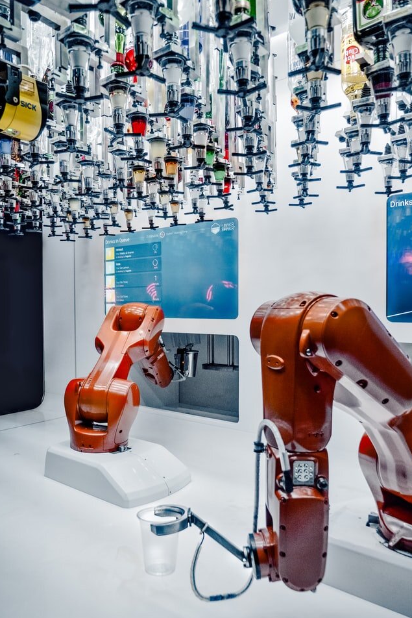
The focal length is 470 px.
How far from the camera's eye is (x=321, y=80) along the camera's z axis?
132cm

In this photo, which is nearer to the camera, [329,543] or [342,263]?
[329,543]

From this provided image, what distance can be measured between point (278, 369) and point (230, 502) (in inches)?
69.1

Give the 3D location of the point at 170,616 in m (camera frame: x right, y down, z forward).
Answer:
(-0.13, 1.14, 1.75)

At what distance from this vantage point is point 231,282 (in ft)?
13.0

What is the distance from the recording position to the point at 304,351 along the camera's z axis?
4.27ft

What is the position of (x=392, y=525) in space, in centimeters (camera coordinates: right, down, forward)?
(73, 84, 183)

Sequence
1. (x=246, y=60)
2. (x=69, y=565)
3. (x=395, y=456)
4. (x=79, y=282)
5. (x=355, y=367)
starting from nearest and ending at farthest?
1. (x=246, y=60)
2. (x=355, y=367)
3. (x=395, y=456)
4. (x=69, y=565)
5. (x=79, y=282)

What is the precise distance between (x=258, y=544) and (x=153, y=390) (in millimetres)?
3799

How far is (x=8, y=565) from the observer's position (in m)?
2.12

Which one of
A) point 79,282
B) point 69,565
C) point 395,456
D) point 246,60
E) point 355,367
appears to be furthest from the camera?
point 79,282

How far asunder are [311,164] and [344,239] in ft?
3.90

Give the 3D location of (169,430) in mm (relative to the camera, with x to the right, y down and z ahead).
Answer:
(-336, 1102, 4310)

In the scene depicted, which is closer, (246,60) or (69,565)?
(246,60)

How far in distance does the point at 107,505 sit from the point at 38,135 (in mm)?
2125

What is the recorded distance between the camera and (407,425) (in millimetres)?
1681

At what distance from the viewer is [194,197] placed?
2.80 meters

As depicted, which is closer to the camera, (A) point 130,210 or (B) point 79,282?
(A) point 130,210

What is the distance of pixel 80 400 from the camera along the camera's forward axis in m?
3.17

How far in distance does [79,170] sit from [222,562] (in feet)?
6.92

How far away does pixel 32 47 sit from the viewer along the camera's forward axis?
1913 millimetres

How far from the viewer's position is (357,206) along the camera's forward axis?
127 inches

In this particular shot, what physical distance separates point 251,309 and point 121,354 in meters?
1.14
